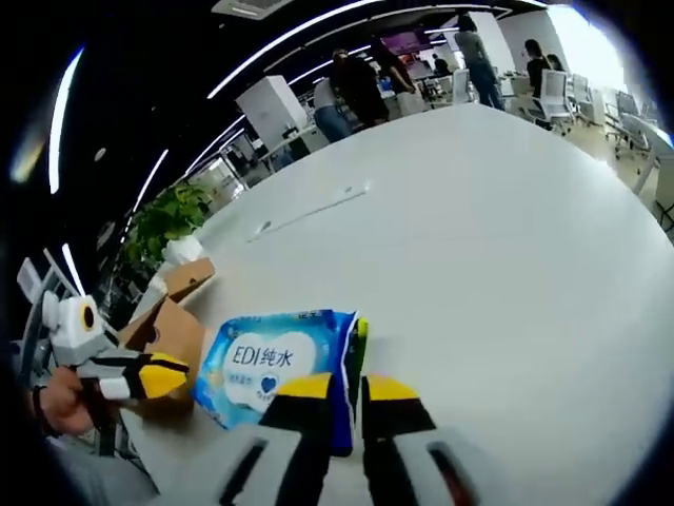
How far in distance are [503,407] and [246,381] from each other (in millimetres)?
195

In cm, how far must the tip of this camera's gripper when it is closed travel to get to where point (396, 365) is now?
3.9

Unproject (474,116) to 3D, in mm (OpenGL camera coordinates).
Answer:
(368, 447, -446)

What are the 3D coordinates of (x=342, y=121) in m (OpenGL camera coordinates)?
(-0.049, 1.818, -2.262)

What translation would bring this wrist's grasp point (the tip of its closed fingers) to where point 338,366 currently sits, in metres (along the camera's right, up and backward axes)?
(-0.016, -0.004, -0.001)

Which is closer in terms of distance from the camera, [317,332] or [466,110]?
[317,332]

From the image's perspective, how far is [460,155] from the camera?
31.6 centimetres

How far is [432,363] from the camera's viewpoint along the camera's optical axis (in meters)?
0.141

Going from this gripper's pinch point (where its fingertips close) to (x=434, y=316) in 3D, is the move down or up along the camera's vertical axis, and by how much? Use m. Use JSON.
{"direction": "up", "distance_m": 0.019}

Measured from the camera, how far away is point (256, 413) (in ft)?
0.447

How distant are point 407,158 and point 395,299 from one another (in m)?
0.330

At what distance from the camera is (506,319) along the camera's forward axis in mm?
131

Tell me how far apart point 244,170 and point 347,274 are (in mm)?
6480

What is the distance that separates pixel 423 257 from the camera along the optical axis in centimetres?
21.1

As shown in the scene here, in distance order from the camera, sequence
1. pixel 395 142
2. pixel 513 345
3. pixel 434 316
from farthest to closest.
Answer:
pixel 395 142
pixel 434 316
pixel 513 345

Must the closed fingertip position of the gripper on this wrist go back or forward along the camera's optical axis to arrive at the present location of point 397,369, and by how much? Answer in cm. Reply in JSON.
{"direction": "forward", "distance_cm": 2.3}

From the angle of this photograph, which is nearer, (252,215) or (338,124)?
(252,215)

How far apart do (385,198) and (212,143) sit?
262.16 inches

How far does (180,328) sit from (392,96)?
116.88 inches

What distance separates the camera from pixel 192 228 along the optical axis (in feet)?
2.114

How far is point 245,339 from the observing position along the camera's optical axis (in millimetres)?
196

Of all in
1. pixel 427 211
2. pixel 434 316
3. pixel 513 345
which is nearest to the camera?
pixel 513 345

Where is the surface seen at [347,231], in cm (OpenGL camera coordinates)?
(0.0, 5.6, -30.8)

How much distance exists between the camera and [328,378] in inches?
3.85

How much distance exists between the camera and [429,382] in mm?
132

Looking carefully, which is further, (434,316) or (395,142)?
(395,142)
